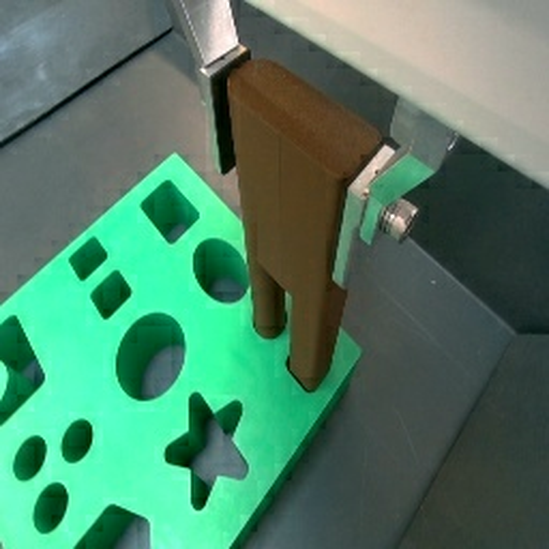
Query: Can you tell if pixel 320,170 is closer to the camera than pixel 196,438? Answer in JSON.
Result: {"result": true}
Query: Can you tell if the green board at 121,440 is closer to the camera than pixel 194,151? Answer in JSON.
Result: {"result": true}
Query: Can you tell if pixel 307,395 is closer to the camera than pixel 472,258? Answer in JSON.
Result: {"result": true}
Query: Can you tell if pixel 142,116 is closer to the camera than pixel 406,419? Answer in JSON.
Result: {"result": false}
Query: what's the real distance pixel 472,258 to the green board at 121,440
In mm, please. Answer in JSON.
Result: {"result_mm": 309}
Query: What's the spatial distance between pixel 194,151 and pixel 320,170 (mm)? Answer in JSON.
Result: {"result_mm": 325}
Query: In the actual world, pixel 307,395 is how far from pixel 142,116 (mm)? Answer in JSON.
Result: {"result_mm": 353}
